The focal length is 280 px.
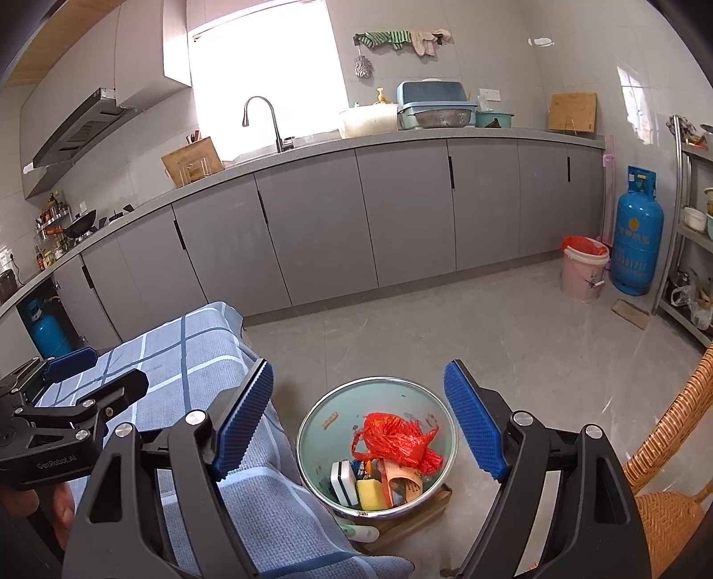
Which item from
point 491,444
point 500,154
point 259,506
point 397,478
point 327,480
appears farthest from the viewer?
point 500,154

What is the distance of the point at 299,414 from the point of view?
0.850 meters

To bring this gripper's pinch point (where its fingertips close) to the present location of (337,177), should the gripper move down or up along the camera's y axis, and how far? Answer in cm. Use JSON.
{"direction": "up", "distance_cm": 50.8}

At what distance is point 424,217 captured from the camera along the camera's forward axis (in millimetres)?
1175

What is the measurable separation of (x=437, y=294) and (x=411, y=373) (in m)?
0.517

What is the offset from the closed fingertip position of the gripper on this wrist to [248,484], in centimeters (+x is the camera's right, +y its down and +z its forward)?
(-9.9, 13.7, 6.1)

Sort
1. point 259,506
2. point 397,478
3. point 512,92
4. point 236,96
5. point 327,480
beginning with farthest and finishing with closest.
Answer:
point 512,92 → point 236,96 → point 327,480 → point 397,478 → point 259,506

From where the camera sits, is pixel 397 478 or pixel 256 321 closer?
pixel 397 478

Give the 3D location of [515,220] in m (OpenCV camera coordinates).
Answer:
(0.822, -0.373, 1.224)

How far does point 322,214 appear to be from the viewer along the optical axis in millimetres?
1120

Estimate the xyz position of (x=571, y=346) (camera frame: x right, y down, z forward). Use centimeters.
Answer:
(83.6, 21.1, 82.2)

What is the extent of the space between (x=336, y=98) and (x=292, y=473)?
1.733 metres

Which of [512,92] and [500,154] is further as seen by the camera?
[512,92]

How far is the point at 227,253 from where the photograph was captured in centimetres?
114.4

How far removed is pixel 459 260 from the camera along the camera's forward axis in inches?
51.22

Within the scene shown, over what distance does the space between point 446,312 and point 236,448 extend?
3.932 ft

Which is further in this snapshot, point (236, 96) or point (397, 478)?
point (236, 96)

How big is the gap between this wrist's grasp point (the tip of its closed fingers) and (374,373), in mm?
877

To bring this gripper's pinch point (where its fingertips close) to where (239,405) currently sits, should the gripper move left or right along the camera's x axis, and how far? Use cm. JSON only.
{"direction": "left", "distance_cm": 4.2}

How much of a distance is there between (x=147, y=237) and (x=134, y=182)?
796 mm

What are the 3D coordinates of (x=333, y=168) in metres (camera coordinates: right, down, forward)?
(-0.096, -0.505, 1.034)

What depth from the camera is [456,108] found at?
1007 millimetres

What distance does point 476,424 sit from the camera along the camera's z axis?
82 millimetres

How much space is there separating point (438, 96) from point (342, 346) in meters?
1.403

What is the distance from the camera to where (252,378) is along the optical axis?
98 millimetres

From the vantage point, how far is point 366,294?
1.340 m

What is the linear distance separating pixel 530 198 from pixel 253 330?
159.8 centimetres
